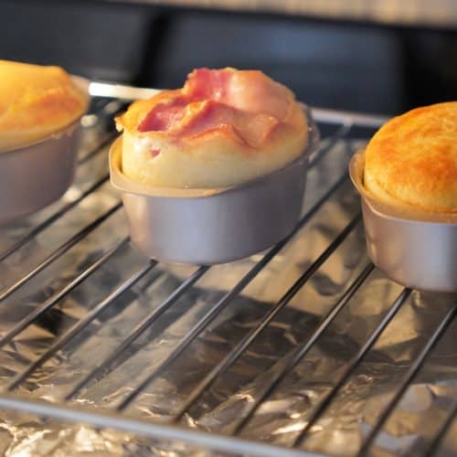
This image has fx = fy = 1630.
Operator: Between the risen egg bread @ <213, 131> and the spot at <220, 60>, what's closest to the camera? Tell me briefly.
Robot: Should be the risen egg bread @ <213, 131>.
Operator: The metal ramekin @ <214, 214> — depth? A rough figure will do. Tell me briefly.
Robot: About 73 cm from the camera.
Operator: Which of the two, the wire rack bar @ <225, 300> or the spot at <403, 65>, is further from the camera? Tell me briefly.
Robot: I'd go with the spot at <403, 65>.
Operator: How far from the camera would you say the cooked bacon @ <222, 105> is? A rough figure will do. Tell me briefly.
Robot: 74 cm, roughly.
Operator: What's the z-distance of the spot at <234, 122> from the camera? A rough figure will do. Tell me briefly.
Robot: 74 cm from the camera.
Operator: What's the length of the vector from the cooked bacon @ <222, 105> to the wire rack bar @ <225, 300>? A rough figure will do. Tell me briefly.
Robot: 9 cm or so.
